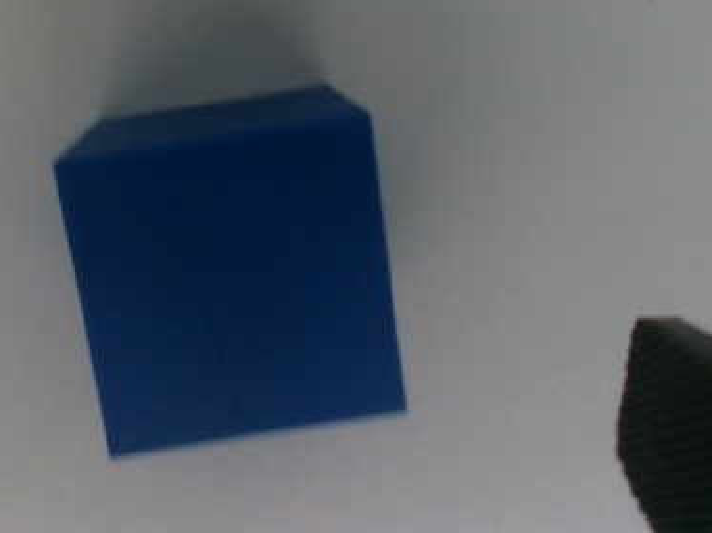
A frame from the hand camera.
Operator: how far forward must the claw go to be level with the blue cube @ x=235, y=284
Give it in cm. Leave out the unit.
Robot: 2.2
